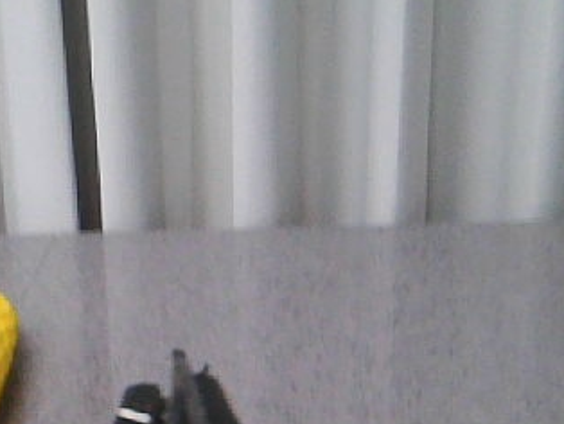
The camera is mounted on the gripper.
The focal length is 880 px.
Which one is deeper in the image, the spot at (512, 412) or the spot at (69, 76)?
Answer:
The spot at (69, 76), it's more distant.
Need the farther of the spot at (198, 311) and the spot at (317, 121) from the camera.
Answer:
The spot at (317, 121) is the farther one.
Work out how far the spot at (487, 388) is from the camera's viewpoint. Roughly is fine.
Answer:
487 millimetres or so.
